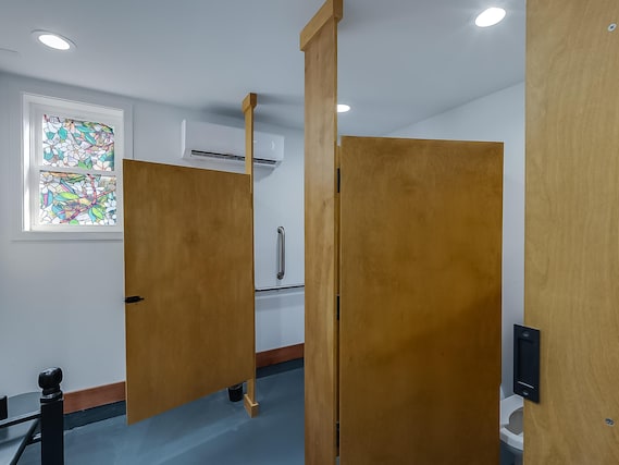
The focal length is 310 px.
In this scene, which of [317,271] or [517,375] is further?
[317,271]

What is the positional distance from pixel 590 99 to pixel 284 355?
323 cm

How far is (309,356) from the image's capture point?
165cm

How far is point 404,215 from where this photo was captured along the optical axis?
151 cm

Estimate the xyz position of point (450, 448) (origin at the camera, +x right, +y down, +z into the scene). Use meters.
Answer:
(0.74, 1.13, 1.61)

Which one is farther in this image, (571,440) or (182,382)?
(182,382)

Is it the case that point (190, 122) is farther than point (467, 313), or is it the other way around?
point (190, 122)

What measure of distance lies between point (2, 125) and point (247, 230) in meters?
1.77

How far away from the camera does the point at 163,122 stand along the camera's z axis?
8.99ft

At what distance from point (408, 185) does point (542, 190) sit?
770mm

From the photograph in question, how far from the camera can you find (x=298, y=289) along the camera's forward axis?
3.45m

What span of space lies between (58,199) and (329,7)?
2412 mm

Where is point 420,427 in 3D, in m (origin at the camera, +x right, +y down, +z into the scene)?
(0.56, 0.98, 1.56)

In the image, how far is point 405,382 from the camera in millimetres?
1532

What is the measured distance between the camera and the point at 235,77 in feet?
7.25

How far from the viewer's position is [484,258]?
162cm

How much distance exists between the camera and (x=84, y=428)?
2.32 m

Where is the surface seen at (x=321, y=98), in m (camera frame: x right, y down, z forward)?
(0.06, -0.63, 1.48)

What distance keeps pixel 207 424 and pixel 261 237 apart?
1651 millimetres

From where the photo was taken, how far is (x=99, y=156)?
2.61 meters

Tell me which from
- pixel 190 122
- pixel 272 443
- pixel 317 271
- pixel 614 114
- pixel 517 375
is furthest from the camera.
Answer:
pixel 190 122

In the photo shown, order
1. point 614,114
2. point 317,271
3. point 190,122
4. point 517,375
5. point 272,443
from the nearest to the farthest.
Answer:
point 614,114
point 517,375
point 317,271
point 272,443
point 190,122

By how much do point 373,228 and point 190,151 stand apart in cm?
192
